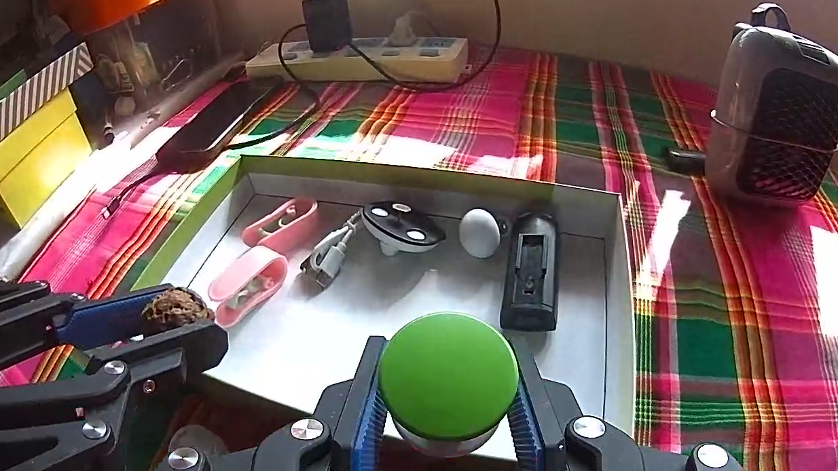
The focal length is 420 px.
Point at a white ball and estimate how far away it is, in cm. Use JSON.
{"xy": [480, 237], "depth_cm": 21.6}
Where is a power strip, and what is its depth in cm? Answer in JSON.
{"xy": [431, 60], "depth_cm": 38.2}
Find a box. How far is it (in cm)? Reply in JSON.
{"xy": [303, 341], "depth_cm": 19.6}
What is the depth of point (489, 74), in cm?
41.0
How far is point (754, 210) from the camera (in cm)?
25.5
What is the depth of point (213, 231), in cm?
23.8
